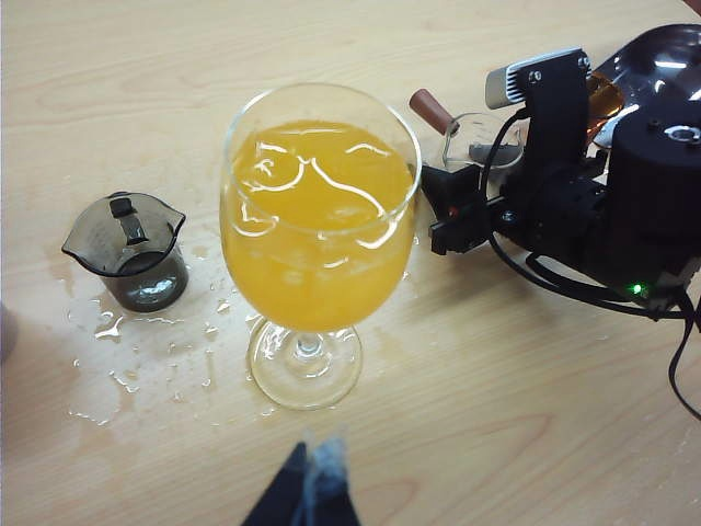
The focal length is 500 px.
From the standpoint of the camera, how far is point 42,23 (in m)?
0.456

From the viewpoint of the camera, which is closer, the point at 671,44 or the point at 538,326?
the point at 538,326

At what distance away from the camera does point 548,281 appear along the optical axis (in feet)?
1.140

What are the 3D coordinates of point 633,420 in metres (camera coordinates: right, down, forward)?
(0.186, 0.106, 0.340)

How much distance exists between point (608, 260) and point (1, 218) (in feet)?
1.314

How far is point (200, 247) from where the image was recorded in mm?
365

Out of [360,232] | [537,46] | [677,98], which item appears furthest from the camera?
[537,46]

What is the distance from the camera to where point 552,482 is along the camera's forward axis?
1.028 feet

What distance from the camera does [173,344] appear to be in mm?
327

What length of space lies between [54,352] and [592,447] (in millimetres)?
351

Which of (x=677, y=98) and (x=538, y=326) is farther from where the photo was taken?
(x=677, y=98)

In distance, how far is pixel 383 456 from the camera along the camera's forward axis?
1.013 ft

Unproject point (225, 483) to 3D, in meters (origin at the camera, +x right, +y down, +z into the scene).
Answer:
(-0.078, 0.128, 0.291)

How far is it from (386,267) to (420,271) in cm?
19.9

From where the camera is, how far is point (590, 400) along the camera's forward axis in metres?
0.344

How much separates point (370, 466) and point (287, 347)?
0.092 m

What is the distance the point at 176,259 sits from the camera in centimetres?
31.4
